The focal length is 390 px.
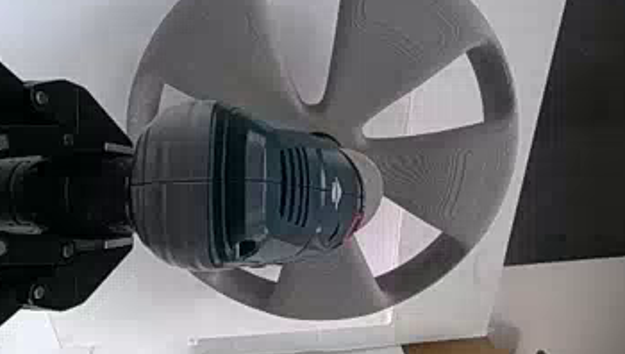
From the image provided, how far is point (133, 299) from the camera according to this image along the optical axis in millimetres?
415

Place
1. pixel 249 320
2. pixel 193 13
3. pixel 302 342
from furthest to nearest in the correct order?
pixel 302 342
pixel 249 320
pixel 193 13

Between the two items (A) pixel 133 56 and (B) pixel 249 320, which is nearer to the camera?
(A) pixel 133 56

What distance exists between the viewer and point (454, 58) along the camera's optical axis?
0.262 metres

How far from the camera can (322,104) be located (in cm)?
28.6

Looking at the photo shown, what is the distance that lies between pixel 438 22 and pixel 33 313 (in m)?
0.462

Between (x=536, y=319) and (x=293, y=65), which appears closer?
(x=293, y=65)

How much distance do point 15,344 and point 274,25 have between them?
0.387 meters

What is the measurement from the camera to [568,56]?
1079mm

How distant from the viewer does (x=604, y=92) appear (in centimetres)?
114.2

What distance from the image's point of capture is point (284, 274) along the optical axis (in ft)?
1.058

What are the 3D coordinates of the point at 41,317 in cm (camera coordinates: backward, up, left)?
(-39.3, -15.3, 29.6)

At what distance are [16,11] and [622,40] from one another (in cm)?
134.1

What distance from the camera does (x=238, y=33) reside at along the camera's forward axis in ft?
0.817

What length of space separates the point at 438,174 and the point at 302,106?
0.361 feet

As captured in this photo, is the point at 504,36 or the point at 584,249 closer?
the point at 504,36

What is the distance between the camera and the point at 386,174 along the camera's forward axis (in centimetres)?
29.0

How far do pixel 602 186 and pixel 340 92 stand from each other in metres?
1.353

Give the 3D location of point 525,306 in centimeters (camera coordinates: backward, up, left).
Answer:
(-147.3, -48.7, -79.8)

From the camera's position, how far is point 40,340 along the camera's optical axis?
15.37 inches

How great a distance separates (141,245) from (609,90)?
1298 millimetres

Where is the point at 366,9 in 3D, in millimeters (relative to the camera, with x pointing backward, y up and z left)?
(-246, 104, -33)

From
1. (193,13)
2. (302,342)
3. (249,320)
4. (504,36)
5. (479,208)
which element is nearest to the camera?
(193,13)
